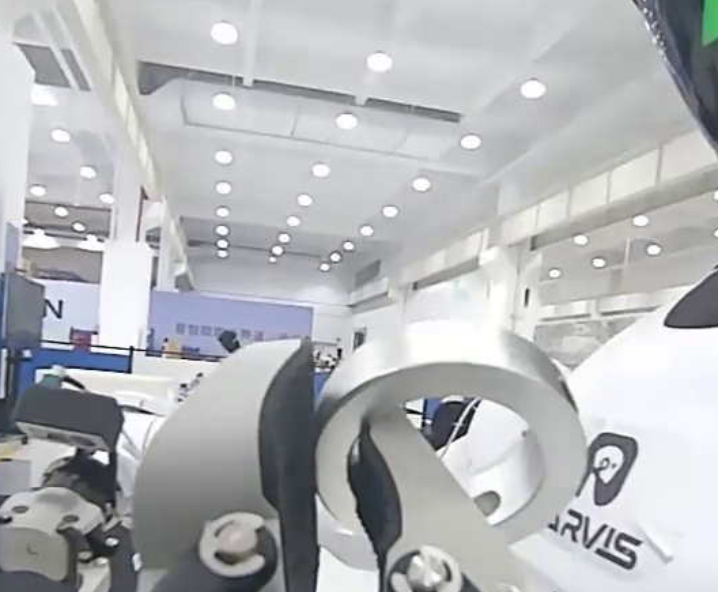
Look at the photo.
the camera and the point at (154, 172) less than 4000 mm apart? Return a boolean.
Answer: False
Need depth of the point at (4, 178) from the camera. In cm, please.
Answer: 583.0 cm
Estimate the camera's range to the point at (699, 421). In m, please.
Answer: 0.248 m
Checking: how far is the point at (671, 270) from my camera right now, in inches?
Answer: 293.2 in
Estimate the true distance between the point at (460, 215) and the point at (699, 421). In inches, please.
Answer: 341.2 in
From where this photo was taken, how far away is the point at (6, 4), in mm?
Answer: 5774 mm
